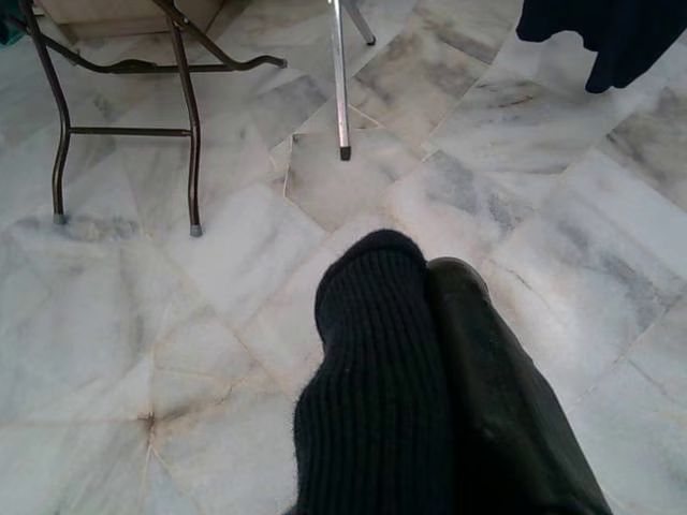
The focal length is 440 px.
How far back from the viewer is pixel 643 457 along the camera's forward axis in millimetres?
633

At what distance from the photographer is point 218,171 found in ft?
3.533

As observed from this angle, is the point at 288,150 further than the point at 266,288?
Yes

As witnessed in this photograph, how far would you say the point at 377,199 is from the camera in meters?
0.945

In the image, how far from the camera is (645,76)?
99.4 cm

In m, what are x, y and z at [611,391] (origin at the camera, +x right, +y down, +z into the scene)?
(0.428, 0.219, 0.681)

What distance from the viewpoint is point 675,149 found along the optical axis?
0.883m

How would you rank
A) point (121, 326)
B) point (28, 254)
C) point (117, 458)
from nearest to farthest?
point (117, 458)
point (121, 326)
point (28, 254)

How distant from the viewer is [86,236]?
104.8cm

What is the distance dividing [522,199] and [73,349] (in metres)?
0.974

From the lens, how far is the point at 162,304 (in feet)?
2.981

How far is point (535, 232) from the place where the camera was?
84.1cm

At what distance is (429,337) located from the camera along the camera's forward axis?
6.6 centimetres

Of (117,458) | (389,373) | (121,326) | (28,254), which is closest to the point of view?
(389,373)

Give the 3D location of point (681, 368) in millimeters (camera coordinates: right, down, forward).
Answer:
(536, 183, 680)

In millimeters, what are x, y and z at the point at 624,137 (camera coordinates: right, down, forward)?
(603, -243, 917)

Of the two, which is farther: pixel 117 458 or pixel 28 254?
pixel 28 254

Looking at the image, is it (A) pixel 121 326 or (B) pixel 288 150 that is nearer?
(A) pixel 121 326

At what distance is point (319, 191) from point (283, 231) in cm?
12.5

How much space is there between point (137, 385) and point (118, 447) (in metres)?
0.109

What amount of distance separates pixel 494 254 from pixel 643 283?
0.831 ft

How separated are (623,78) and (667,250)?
36.4 cm

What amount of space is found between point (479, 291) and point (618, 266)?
0.848 metres
